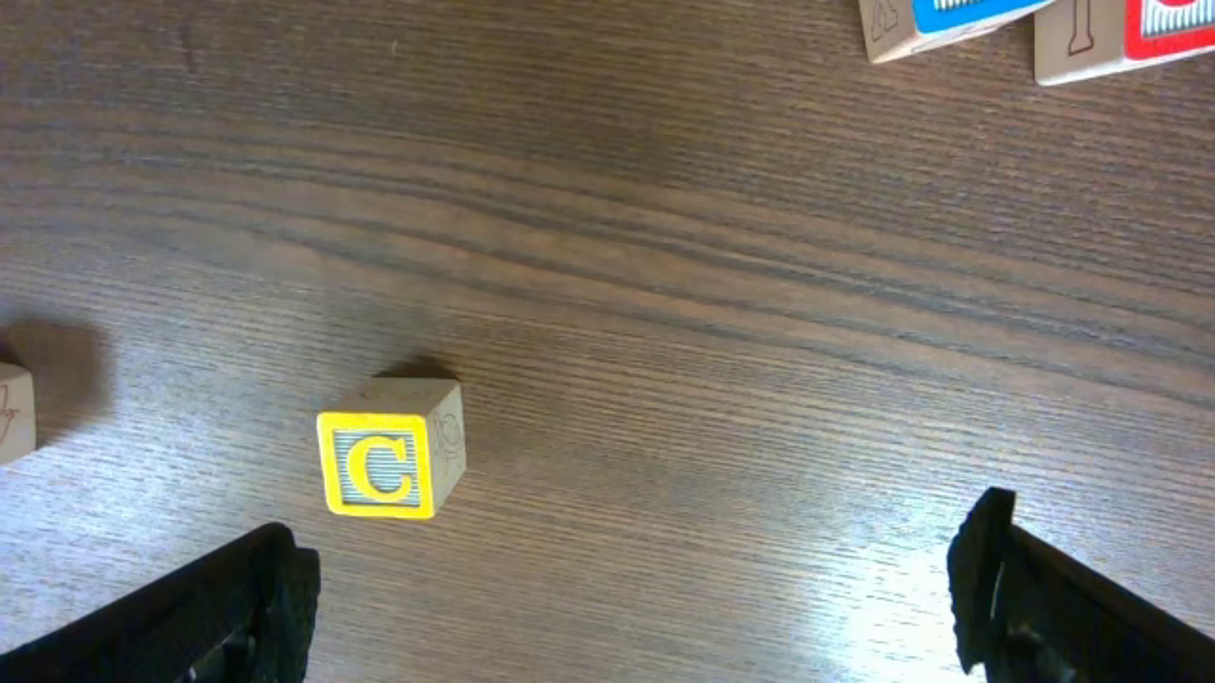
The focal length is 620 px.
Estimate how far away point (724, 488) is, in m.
0.19
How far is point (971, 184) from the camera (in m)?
0.16
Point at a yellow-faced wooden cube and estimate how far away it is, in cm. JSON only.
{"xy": [390, 433], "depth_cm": 15.8}
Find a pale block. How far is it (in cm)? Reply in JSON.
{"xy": [1098, 36], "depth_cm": 12.7}
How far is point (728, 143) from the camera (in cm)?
16.1
